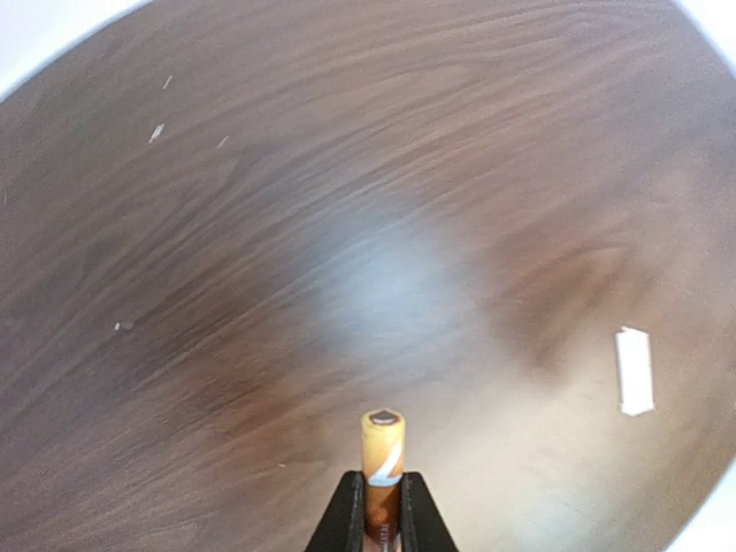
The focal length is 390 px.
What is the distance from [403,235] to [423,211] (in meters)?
0.02

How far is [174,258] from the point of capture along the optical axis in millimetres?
229

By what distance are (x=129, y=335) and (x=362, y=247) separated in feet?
0.54

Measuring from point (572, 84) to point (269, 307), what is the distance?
0.32m

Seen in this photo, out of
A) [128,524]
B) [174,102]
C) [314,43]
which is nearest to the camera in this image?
[128,524]

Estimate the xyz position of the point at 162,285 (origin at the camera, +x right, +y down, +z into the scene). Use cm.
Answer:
(-13.9, -0.1, 22.5)

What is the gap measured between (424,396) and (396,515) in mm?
148

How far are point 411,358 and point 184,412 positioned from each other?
5.80 inches

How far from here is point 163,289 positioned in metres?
0.23

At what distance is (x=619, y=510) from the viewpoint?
9.15 inches

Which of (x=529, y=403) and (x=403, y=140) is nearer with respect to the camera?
(x=529, y=403)

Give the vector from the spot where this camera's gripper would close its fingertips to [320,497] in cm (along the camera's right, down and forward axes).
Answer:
(-3.7, 7.7, 12.2)

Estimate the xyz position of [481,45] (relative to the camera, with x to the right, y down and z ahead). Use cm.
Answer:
(9.1, -21.3, 28.7)

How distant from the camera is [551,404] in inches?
9.46

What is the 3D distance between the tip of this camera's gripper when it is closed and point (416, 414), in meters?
0.14

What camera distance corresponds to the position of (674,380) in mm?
256

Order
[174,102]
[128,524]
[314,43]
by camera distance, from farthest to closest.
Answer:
[314,43] > [174,102] > [128,524]

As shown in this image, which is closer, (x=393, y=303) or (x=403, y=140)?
(x=393, y=303)

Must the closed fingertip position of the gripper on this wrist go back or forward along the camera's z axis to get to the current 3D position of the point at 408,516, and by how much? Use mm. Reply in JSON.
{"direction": "back", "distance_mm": 23}

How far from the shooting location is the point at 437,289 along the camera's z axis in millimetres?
245

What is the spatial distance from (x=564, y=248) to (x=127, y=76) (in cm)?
38.0

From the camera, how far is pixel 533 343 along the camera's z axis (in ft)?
0.81

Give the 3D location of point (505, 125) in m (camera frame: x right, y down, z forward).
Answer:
(0.099, -0.126, 0.273)

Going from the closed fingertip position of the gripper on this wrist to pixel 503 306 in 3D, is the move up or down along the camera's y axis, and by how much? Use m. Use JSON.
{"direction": "up", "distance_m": 0.041}

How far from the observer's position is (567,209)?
0.27 m

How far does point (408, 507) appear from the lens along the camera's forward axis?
0.07 m
